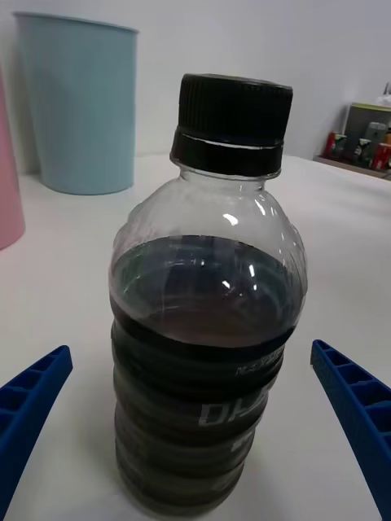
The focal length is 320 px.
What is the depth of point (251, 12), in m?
0.77
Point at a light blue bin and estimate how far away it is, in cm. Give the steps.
Position in the image: (77, 105)
Edge pixels: (28, 103), (134, 105)
Span in the image = sqrt((134 - 28)^2 + (105 - 103)^2) = 106 px
Physical span: about 14.8 cm
Distance = focal length * physical span / span in the image = 320 * 14.8 / 106 = 44.7 cm
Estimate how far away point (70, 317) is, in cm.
26.0
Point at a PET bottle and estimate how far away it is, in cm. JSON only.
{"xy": [208, 326], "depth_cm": 8.9}
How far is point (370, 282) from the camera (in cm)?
35.4
